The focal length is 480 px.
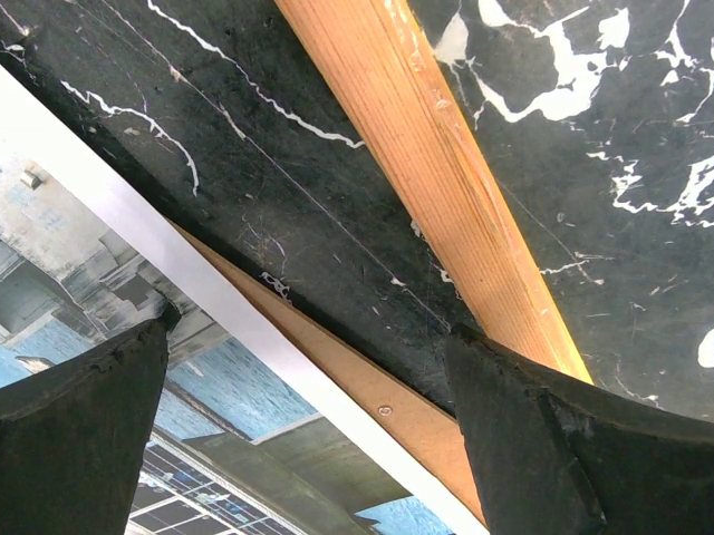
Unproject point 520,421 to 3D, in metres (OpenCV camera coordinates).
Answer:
(0.032, 0.031, 0.099)

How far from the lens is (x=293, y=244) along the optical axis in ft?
0.446

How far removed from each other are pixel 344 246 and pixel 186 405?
0.086 meters

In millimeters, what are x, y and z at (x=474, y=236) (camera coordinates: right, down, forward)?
(31, -8, 133)

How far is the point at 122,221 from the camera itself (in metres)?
0.124

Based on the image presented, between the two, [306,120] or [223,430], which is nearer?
[306,120]

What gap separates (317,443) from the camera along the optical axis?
184 mm

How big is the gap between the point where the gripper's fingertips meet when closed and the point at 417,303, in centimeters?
3.6

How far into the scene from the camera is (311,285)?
5.70 inches

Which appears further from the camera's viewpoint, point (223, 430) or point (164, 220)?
point (223, 430)

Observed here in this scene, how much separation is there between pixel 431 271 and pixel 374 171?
1.44 inches

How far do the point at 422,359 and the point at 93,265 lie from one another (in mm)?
108

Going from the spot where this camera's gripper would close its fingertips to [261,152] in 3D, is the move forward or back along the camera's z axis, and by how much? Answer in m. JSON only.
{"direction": "back", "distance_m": 0.029}

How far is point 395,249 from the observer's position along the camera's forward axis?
5.44 inches

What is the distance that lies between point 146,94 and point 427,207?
0.245 ft

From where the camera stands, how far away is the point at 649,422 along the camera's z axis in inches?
2.97

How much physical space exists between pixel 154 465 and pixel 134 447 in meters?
0.087

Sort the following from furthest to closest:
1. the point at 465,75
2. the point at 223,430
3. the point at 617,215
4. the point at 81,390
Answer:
the point at 223,430 > the point at 617,215 > the point at 465,75 > the point at 81,390

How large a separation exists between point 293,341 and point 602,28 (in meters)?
0.113

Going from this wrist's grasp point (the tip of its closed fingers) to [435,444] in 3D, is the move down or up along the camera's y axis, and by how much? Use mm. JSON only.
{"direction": "down", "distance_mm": 49}

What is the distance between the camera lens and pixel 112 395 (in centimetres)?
10.4

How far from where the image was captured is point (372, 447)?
186mm

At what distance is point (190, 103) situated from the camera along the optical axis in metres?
0.111

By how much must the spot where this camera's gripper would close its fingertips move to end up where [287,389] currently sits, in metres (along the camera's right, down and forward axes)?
(-0.008, 0.023, 0.017)

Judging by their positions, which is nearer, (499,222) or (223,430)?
(499,222)

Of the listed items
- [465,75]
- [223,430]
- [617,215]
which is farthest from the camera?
[223,430]

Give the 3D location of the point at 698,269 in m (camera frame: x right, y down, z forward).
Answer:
(0.098, 0.001, 0.147)
